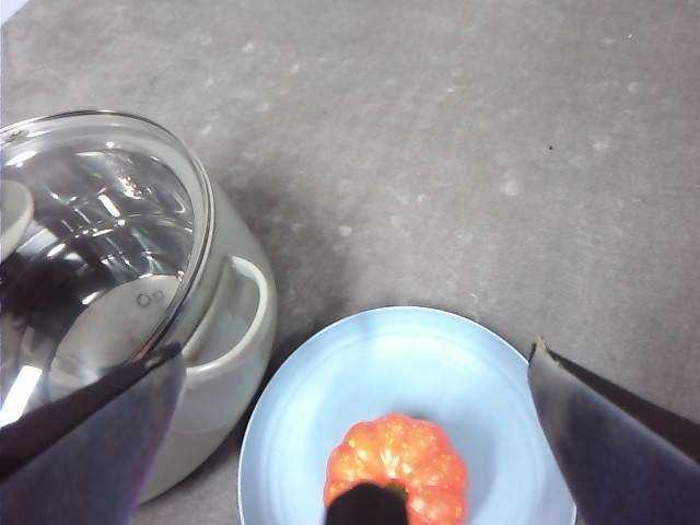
Operator: Which direction, left or right, should a viewer glance to move from the pumpkin located at x=399, y=464 over to the steamer located at x=224, y=360 in this picture? Format: JSON
Robot: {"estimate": "left"}
Operator: If a curtain were drawn across the photo starting from the left edge, would the steamer located at x=224, y=360 be hidden before the centre is? Format: JSON
Robot: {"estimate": "yes"}
